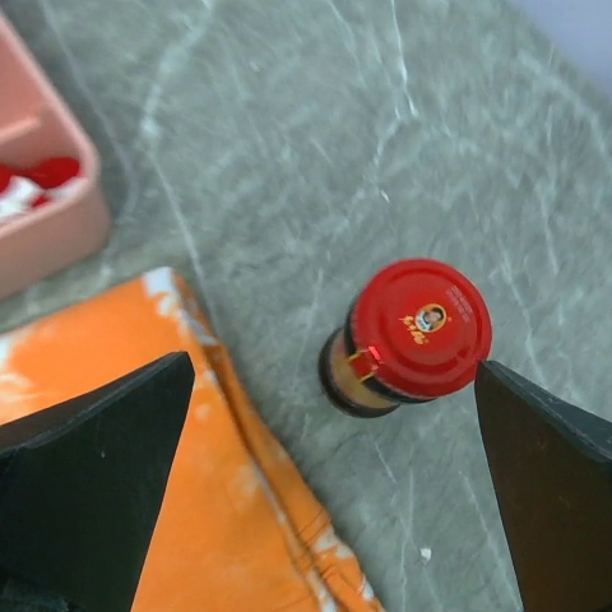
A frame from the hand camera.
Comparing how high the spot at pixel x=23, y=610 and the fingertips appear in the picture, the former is lower.
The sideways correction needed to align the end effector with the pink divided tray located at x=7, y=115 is 233 mm left.
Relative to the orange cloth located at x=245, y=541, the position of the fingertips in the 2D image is higher.
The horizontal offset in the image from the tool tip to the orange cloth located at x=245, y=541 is 53 mm left.
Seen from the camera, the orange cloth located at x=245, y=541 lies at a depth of 274 mm.
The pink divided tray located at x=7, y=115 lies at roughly 336 mm from the camera.
